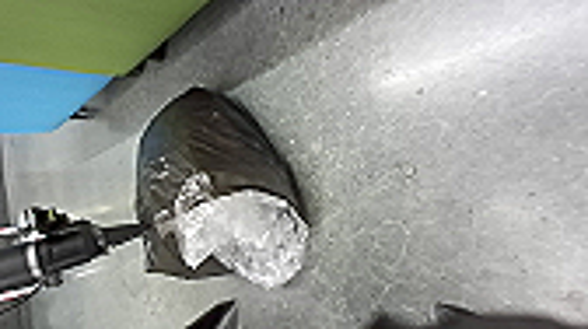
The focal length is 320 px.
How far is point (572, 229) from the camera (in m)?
0.344
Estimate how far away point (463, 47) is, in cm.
40.0
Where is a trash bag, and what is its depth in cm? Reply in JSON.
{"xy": [218, 201], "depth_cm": 44.7}
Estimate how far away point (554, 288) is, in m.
0.357
